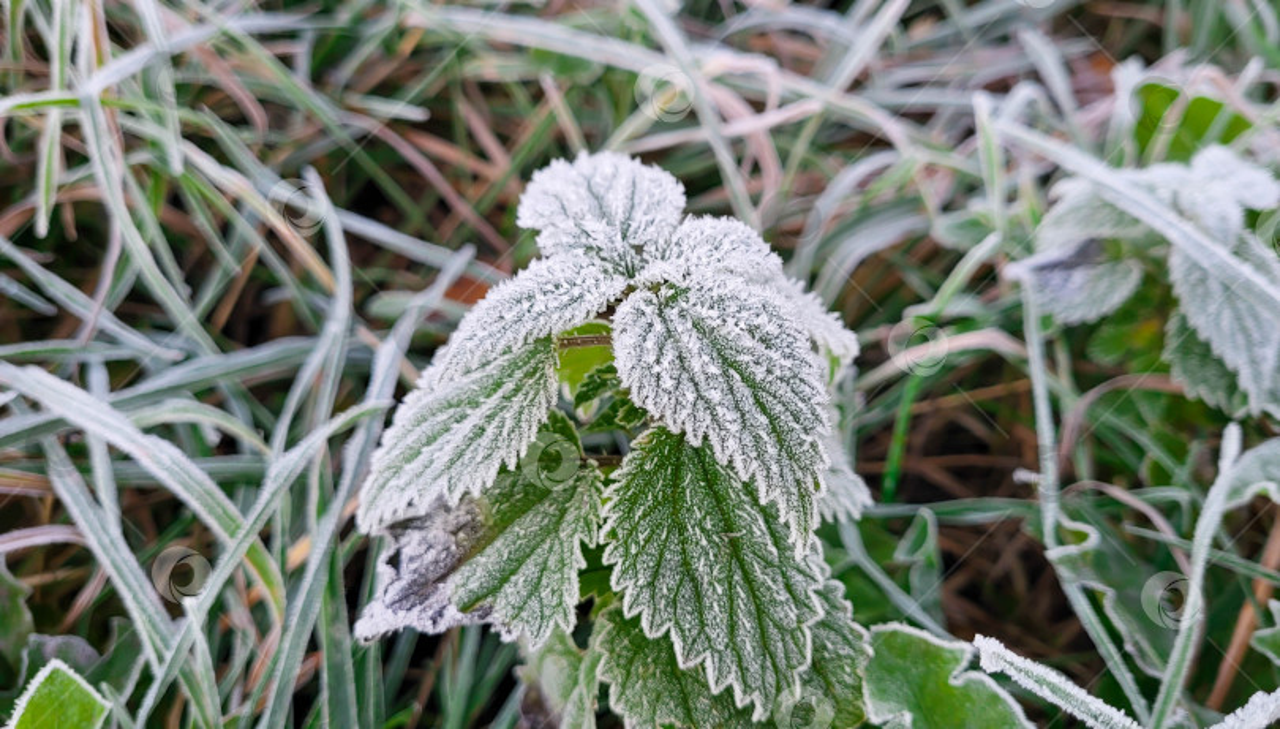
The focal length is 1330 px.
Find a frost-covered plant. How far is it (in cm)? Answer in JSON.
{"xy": [673, 491], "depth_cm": 26.4}
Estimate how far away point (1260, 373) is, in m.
0.326
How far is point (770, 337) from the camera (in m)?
0.257
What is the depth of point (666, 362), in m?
0.252
